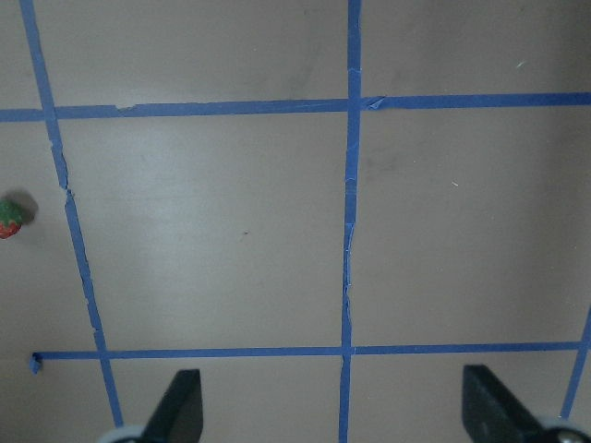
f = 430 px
Looking at the spot at pixel (156, 426) and the spot at pixel (524, 78), what sits nearer the lens is the spot at pixel (156, 426).
As far as I can tell, the spot at pixel (197, 221) is 372 mm from the camera.
The depth at the spot at pixel (541, 42) is 319 mm.
In camera coordinates, the spot at pixel (363, 177) has a depth of 358 mm.
The range from the camera to the spot at pixel (543, 192) is 362 mm.
